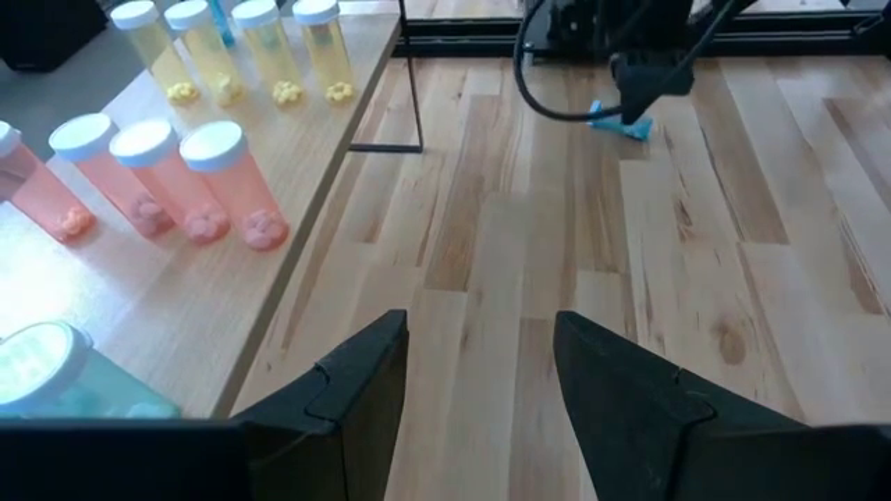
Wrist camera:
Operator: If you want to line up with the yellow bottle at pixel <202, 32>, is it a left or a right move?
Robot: Left
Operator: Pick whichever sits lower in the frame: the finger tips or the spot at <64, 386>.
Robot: The spot at <64, 386>
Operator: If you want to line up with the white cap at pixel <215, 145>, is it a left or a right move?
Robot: Left
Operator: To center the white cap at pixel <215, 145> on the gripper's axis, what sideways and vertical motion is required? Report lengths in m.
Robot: Left 0.107 metres, up 0.034 metres
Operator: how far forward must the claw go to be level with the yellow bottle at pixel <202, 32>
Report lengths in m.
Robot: 0.215 metres
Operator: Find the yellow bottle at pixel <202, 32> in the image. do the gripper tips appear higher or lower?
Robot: Lower
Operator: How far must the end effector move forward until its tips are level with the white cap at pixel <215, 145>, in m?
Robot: 0.092 metres
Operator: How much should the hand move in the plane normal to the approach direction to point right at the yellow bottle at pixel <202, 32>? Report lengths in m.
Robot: Left 0.166 metres, up 0.091 metres
